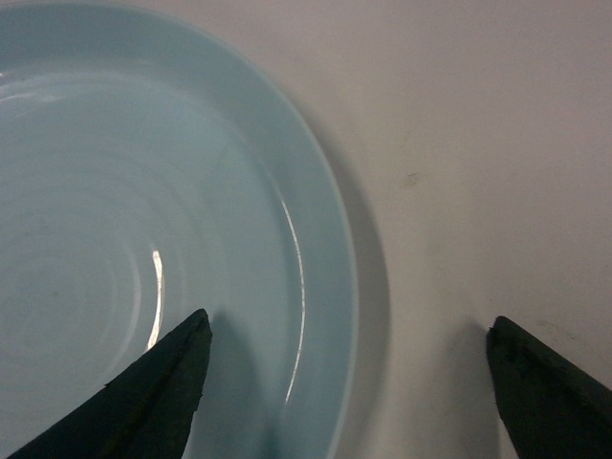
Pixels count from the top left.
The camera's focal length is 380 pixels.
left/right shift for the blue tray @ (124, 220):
left: 66 millimetres
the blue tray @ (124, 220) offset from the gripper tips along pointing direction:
25 millimetres
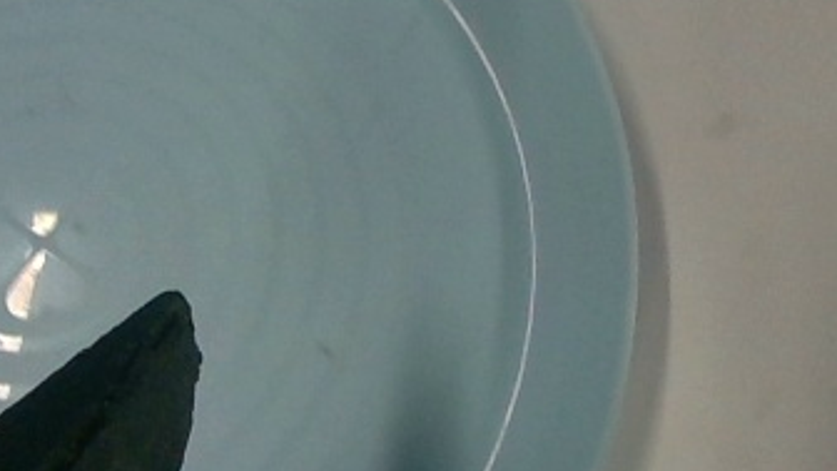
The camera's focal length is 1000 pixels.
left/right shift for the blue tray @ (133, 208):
left: 73 millimetres
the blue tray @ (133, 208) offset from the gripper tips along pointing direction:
55 millimetres
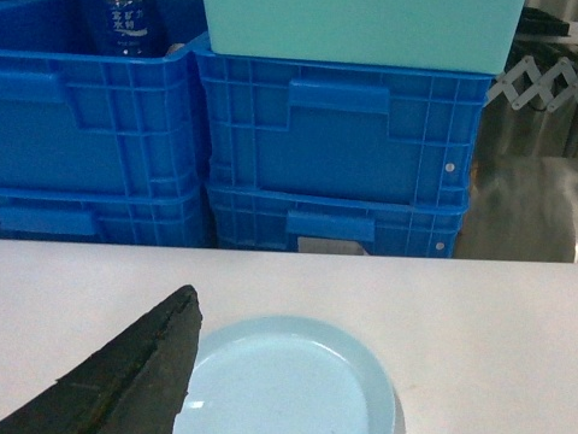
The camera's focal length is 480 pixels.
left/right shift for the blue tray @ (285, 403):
left: 64 millimetres
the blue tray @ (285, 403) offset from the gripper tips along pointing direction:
166 millimetres
